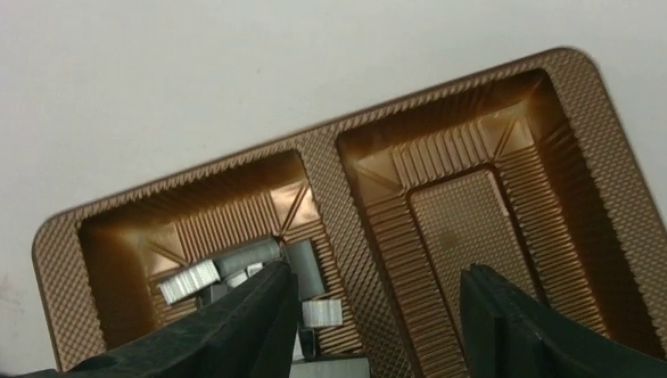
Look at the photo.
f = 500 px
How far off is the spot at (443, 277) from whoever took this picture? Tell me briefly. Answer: It's roughly 9.2 inches from the lens.
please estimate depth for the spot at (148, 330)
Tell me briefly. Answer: 9.0 inches or so.
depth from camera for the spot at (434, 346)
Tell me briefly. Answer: About 8.8 inches.
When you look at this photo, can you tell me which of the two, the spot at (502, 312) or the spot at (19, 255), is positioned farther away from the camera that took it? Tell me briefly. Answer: The spot at (19, 255) lies farther out.
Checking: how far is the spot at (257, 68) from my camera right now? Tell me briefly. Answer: Close to 10.5 inches.
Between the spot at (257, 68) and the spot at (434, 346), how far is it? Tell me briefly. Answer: Roughly 6.6 inches.
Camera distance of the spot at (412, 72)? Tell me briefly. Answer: The spot at (412, 72) sits about 10.2 inches away.
